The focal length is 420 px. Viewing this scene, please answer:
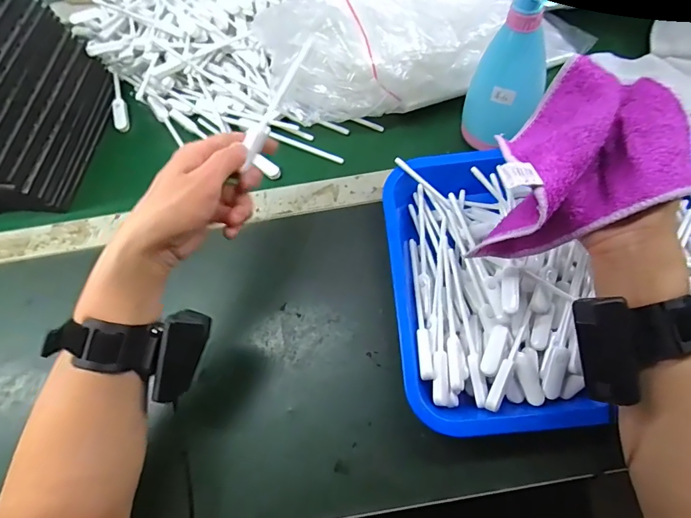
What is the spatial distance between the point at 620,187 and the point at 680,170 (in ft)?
0.124

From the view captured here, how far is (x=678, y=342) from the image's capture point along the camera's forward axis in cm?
24.9

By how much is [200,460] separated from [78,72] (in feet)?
1.514

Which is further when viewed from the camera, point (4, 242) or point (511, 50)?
point (4, 242)

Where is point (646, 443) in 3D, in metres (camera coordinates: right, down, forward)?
(0.211, 0.130, 0.272)

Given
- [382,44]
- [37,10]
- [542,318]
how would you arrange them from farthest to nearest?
1. [37,10]
2. [382,44]
3. [542,318]

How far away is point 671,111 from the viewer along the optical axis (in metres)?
0.273

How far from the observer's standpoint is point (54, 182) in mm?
507

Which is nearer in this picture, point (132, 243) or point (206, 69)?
point (132, 243)

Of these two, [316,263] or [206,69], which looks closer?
[316,263]

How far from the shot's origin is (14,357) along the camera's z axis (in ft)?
1.514

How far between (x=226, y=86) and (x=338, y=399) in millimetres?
406

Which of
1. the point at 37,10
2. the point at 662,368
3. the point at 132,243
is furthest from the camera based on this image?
the point at 37,10

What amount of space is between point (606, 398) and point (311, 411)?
24.9 cm

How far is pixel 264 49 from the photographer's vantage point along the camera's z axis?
526mm

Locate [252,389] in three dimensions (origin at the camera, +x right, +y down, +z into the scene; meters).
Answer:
(-0.088, 0.126, 0.413)

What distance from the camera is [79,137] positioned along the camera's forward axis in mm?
534

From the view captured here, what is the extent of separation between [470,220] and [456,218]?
14mm

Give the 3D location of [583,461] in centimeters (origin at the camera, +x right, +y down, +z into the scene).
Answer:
(21.5, 18.3, 35.6)

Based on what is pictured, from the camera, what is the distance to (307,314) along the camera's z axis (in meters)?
0.427

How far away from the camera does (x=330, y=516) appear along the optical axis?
0.352m

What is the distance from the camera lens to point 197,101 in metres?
0.541

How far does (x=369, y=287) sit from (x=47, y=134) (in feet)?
1.294
